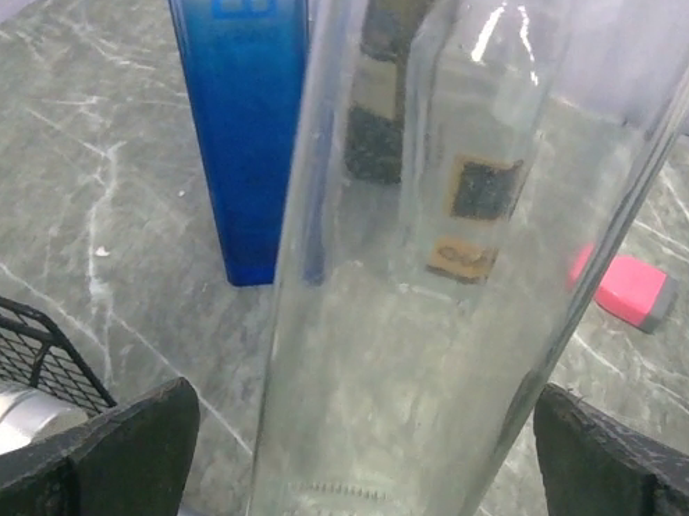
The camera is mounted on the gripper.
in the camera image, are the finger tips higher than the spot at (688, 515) yes
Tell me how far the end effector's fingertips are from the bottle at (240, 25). 19.8 cm
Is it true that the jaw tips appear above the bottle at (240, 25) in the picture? no
